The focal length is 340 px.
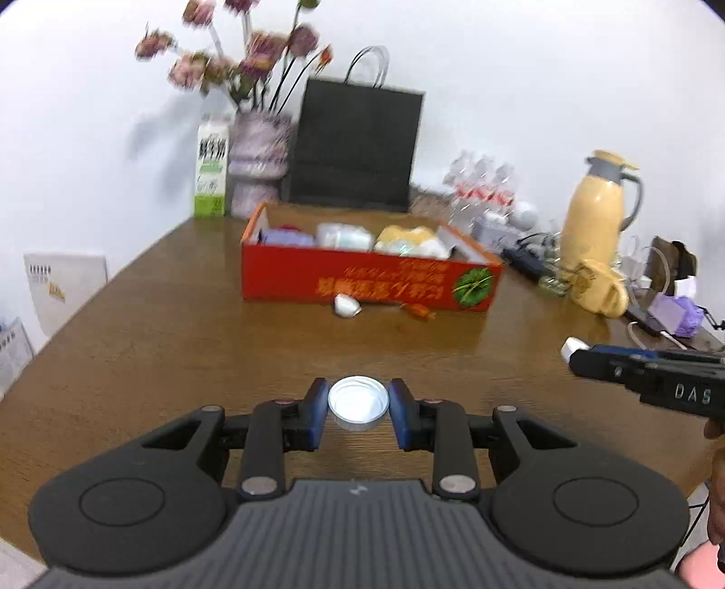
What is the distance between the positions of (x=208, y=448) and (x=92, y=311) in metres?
0.360

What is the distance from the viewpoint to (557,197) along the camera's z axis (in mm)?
842

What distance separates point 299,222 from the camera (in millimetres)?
565

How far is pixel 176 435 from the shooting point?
0.080m

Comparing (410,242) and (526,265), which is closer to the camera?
(410,242)

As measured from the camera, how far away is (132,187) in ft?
2.384

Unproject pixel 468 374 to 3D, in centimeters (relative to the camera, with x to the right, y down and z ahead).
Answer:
(10.6, 7.0, 31.6)

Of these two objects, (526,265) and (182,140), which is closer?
(526,265)

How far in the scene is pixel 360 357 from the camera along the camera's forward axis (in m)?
0.321

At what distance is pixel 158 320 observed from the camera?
0.317 metres

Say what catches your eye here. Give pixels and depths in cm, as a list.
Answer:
- table (158, 344): 28.4 cm
- red box (362, 281): 39.2 cm
- white cap (358, 404): 13.8 cm

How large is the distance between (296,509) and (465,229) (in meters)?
0.850

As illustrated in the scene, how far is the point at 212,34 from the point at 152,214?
505mm

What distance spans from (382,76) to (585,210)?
553 millimetres

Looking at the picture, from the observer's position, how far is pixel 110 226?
0.762 m

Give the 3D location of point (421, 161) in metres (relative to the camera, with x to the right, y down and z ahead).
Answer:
(0.151, -0.353, 0.780)

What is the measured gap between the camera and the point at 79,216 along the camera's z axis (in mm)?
730

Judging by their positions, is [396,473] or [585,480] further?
[396,473]
